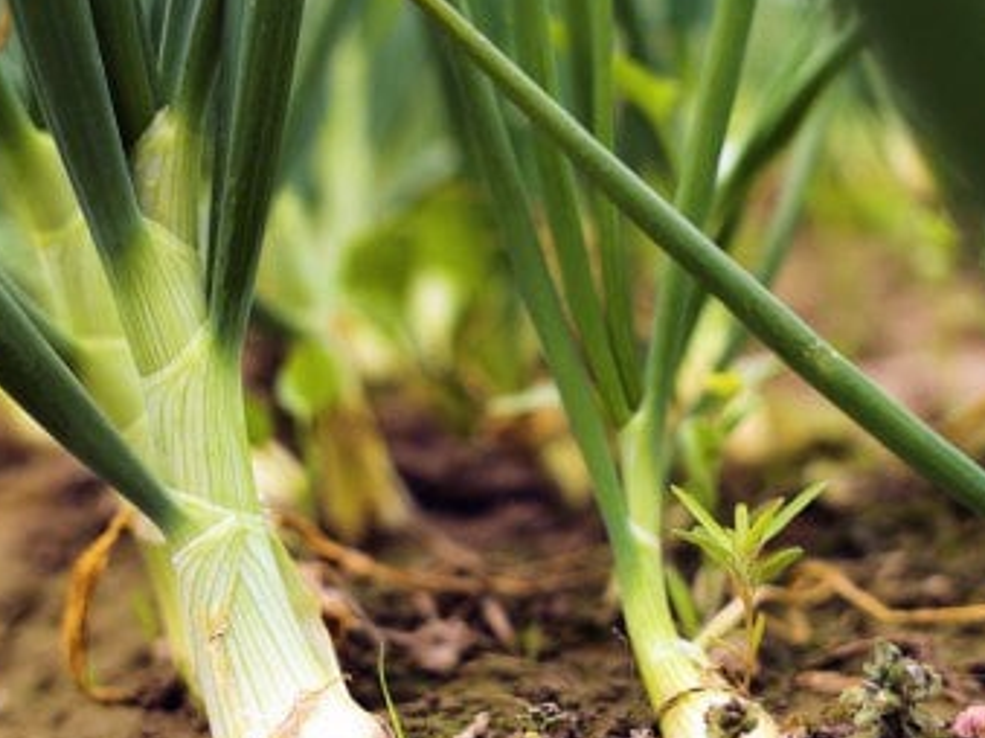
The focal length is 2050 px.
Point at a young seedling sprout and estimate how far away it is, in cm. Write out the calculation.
Pixel: (748, 550)
Edge pixels: (745, 504), (754, 666)
Size in the image = sqrt((754 - 745)^2 + (666 - 504)^2) = 162 px
Actual size: about 3.3 cm
Distance from the camera = focal length * actual size / size in the image = 2050 * 3.3 / 162 = 41.8 cm
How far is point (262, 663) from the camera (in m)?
0.412
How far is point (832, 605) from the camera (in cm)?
52.6
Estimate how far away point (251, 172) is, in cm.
41.8
